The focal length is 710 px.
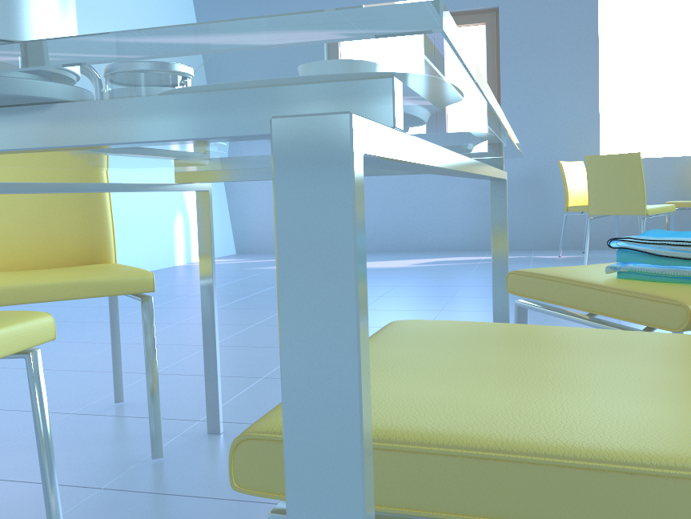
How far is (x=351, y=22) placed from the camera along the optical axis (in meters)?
0.25

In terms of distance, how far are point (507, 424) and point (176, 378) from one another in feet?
5.82

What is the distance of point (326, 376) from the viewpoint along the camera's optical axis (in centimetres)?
27

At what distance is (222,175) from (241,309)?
1.93m

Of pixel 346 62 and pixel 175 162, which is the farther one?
pixel 175 162

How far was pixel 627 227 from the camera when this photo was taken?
219 inches

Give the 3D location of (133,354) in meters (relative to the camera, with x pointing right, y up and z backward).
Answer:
(-0.72, -0.32, -2.43)

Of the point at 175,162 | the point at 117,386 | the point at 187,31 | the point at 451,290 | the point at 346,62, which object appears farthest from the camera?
the point at 451,290

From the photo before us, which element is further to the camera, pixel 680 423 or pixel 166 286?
pixel 166 286

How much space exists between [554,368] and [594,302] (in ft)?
1.65

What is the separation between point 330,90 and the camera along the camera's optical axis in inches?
13.5

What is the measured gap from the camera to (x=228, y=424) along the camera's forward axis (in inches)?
65.1

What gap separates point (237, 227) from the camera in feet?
21.1

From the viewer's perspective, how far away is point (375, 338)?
71cm

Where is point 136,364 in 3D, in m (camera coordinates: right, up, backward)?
(-0.67, -0.33, -2.28)

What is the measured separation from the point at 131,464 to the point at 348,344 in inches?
51.0

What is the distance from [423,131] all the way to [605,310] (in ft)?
1.68

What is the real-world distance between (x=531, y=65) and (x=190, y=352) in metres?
4.21

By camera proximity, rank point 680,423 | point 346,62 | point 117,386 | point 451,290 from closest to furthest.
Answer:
1. point 346,62
2. point 680,423
3. point 117,386
4. point 451,290

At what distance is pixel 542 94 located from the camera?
5.62 m

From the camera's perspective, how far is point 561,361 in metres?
0.60

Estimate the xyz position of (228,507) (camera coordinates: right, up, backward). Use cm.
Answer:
(-20, -42, -121)
